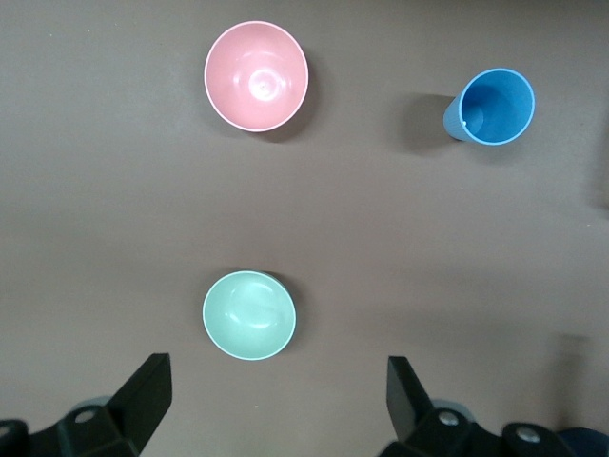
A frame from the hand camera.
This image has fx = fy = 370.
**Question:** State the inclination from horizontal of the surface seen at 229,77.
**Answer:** Around 44 deg.

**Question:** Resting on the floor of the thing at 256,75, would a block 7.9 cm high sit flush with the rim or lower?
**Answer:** No.

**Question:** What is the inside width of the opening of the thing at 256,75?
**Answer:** Around 12.6 cm.

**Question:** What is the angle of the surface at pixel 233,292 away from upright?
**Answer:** Around 57 deg.

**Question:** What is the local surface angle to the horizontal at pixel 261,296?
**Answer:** Around 5 deg.

